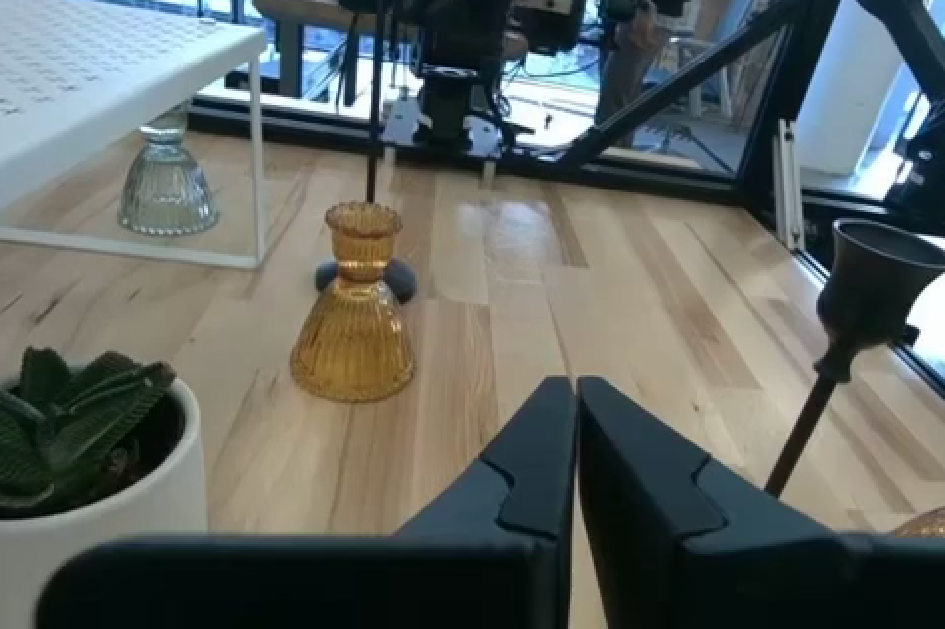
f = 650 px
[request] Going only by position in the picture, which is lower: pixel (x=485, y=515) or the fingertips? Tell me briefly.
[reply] In the picture, pixel (x=485, y=515) appears lower than the fingertips.
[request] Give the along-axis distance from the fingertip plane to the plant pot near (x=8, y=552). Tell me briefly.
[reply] 3.8 cm forward.
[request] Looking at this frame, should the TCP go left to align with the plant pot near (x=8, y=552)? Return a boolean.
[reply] true
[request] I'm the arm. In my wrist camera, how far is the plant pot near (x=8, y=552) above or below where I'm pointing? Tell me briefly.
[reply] About 6.5 cm down.
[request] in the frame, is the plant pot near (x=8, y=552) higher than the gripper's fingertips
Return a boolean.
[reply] False.
